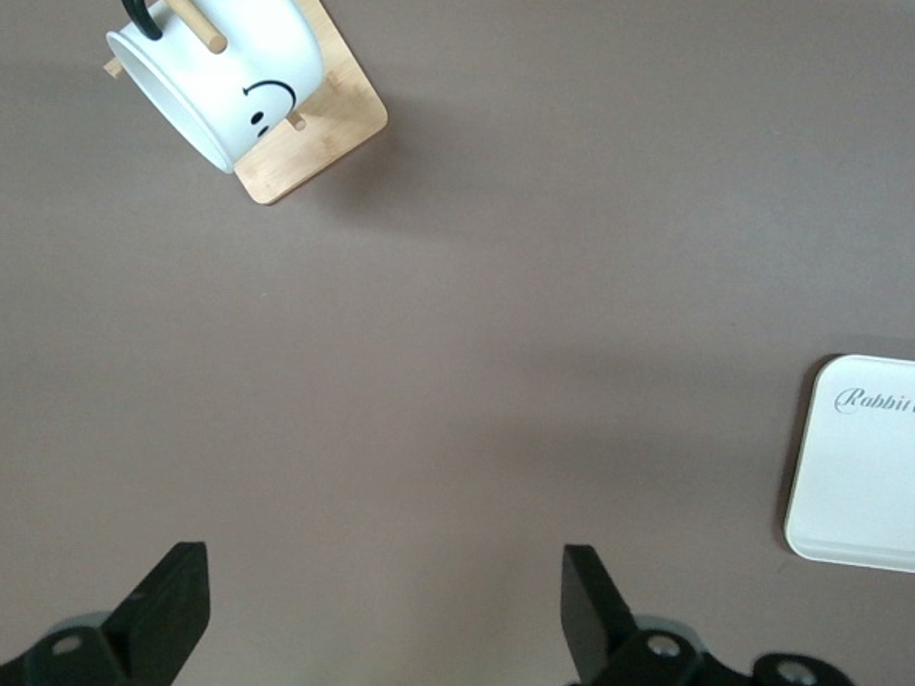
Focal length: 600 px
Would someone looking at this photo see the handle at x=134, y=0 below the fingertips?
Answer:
no
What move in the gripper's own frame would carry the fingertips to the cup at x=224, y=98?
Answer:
left by 9.8 cm; up by 18.3 cm; forward by 17.6 cm
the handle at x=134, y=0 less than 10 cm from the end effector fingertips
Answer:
no
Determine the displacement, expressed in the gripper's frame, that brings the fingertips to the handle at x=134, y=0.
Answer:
left by 13.1 cm; up by 22.0 cm; forward by 14.6 cm
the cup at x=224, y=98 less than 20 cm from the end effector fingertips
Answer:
no
